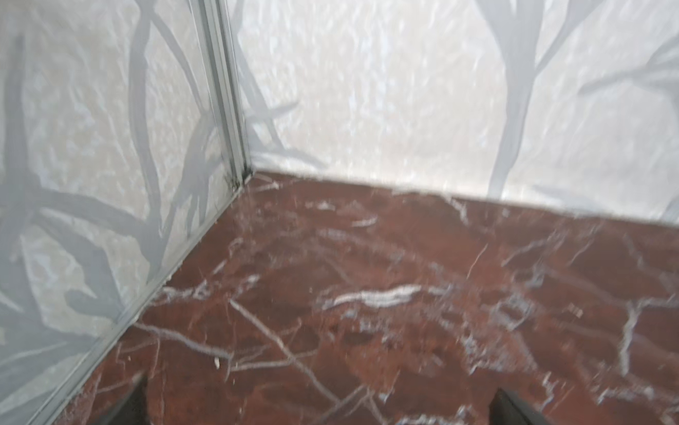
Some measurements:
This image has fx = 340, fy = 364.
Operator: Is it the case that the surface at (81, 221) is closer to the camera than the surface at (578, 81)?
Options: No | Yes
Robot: Yes
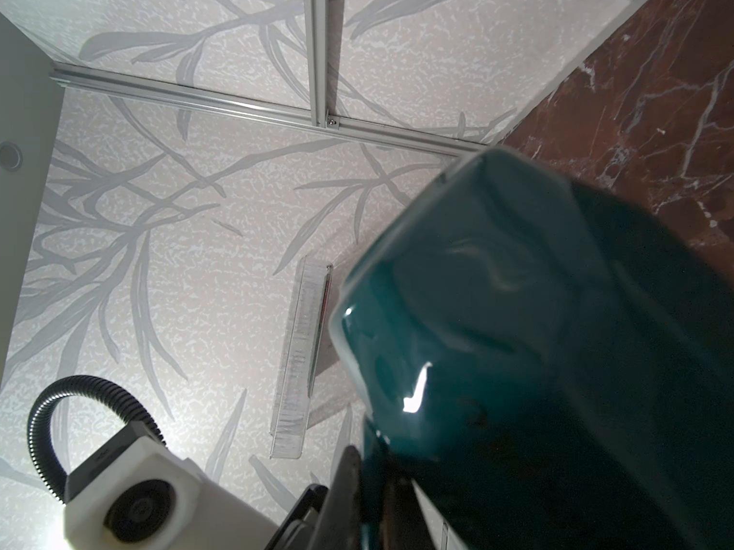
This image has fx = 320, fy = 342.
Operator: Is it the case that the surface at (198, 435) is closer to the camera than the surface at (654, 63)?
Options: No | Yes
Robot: No
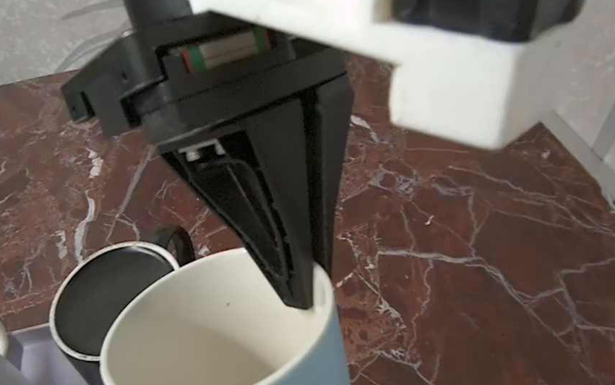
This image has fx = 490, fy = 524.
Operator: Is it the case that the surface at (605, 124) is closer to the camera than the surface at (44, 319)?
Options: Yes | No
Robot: No
